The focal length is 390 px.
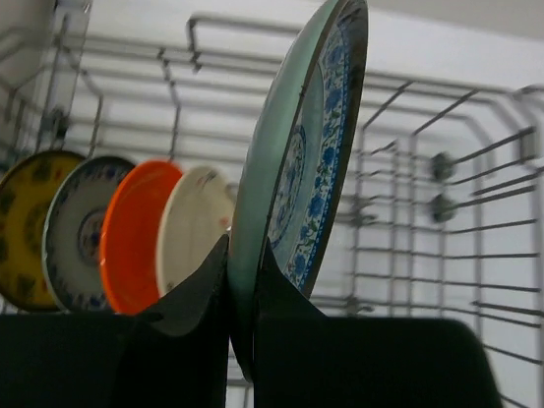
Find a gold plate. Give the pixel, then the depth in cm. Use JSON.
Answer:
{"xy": [21, 224], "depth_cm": 31.7}

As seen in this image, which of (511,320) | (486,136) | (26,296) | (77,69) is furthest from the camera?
(486,136)

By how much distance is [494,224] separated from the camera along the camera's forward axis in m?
0.513

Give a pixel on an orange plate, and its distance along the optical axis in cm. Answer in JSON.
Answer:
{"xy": [133, 239], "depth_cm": 33.4}

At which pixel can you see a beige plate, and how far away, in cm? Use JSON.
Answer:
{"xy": [197, 219], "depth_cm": 36.8}

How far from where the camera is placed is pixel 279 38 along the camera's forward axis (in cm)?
49.7

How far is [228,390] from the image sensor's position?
9.3 cm

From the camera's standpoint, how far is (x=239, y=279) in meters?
0.102

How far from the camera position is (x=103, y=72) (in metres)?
0.452

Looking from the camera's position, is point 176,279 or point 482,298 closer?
point 176,279

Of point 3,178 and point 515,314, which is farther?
point 515,314

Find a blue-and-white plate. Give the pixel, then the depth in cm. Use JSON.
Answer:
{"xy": [78, 229], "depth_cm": 32.8}

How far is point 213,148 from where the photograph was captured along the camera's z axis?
462mm

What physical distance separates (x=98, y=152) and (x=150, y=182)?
0.137 meters

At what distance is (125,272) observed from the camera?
32.1 centimetres

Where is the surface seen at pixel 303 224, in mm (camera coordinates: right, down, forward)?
(17, 11, 214)

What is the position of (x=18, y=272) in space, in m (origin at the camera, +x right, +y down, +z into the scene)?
(-0.212, 0.058, 0.314)

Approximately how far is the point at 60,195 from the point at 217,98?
23.7 centimetres

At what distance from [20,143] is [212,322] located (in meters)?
0.435

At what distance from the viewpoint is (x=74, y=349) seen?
3.2 centimetres
